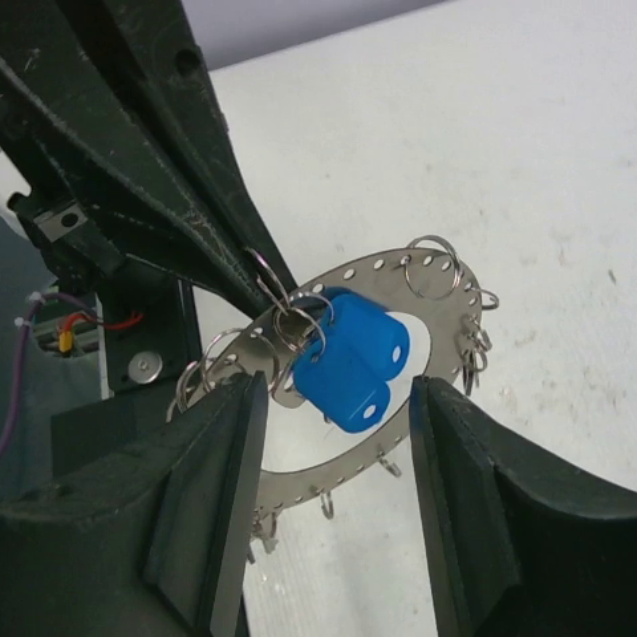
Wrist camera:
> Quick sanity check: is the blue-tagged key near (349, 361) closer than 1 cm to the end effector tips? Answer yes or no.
No.
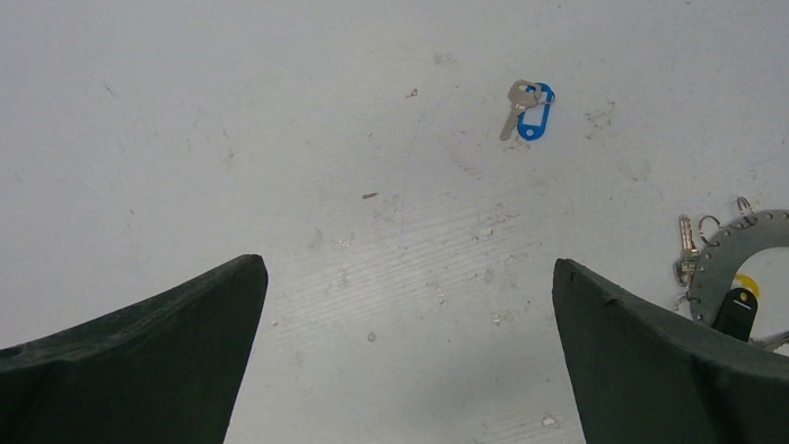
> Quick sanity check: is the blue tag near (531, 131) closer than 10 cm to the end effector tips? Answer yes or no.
No.
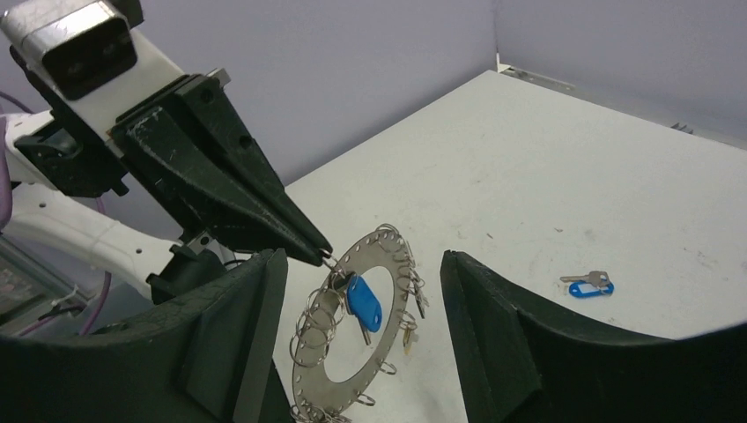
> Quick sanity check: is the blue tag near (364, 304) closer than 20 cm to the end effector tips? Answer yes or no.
Yes.
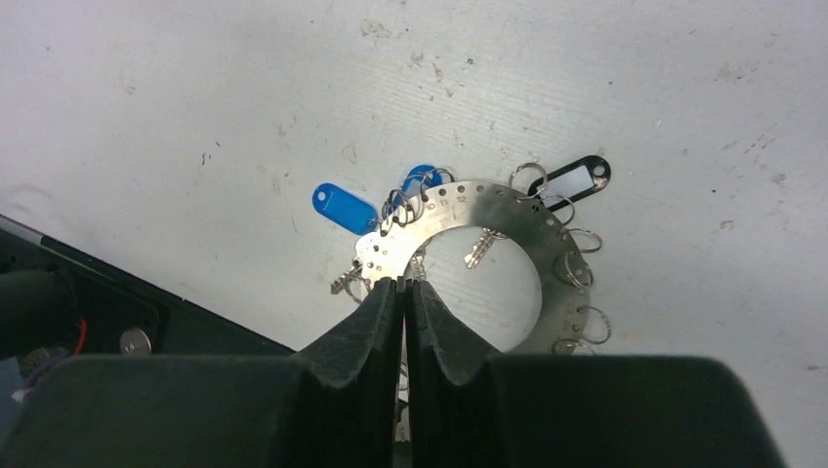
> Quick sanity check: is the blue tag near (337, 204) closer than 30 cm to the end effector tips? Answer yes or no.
Yes.
